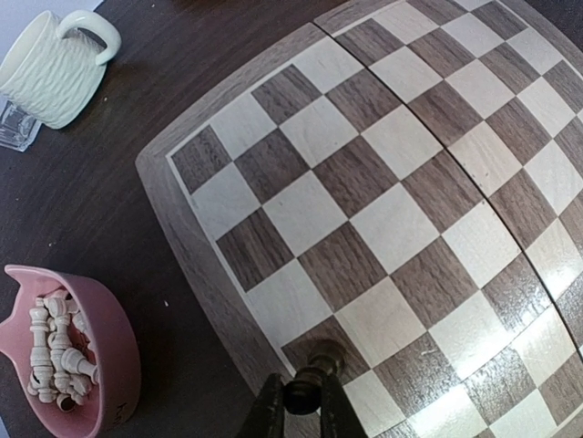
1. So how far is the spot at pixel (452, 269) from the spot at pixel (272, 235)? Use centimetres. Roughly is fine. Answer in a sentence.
Between the spot at pixel (452, 269) and the spot at pixel (272, 235), the distance is 8 cm.
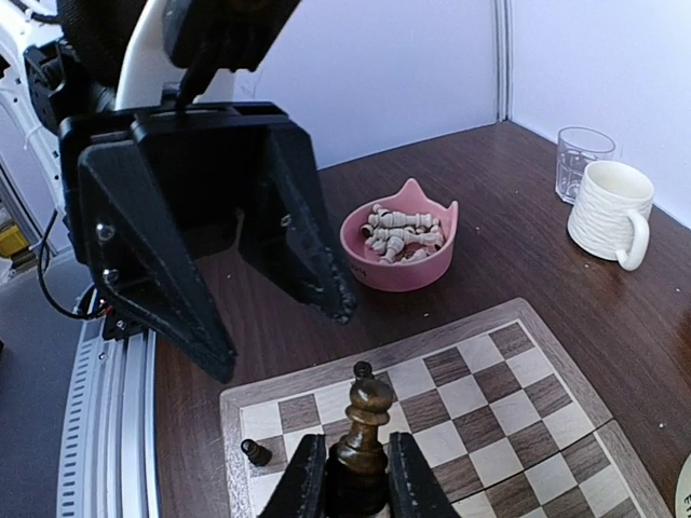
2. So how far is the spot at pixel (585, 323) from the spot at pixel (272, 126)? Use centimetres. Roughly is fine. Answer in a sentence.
Between the spot at pixel (585, 323) and the spot at pixel (272, 126), the distance is 33 cm.
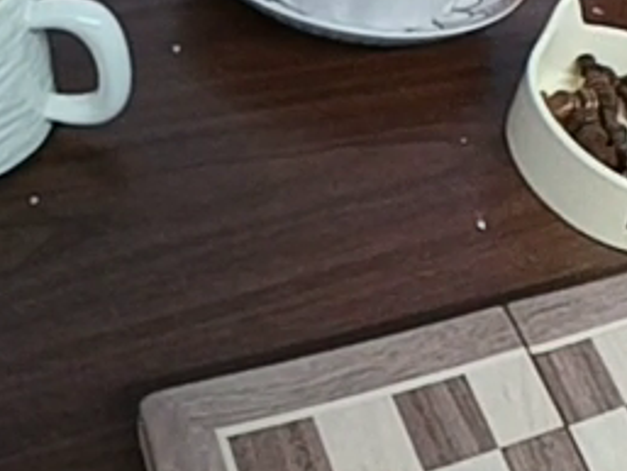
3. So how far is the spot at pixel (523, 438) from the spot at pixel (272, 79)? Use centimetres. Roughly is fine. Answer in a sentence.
Between the spot at pixel (523, 438) and the spot at pixel (272, 79), the distance is 22 cm.
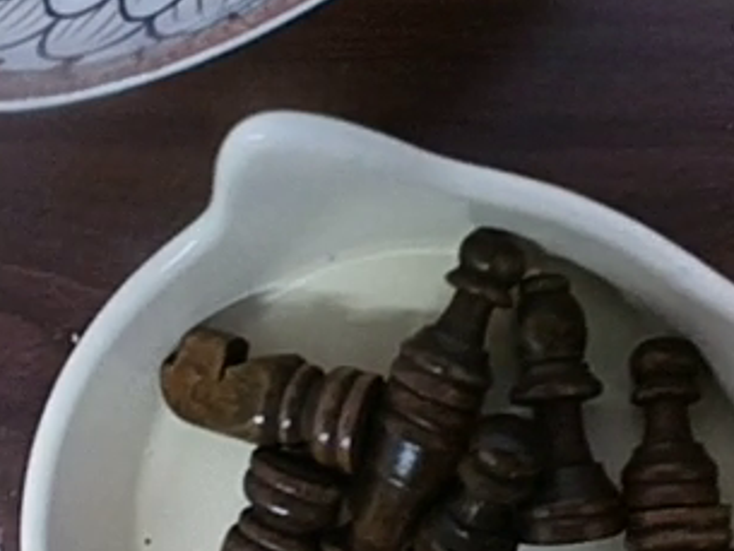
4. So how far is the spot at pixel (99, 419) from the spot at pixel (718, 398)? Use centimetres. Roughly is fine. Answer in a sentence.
Between the spot at pixel (99, 419) and the spot at pixel (718, 398), the distance is 10 cm.
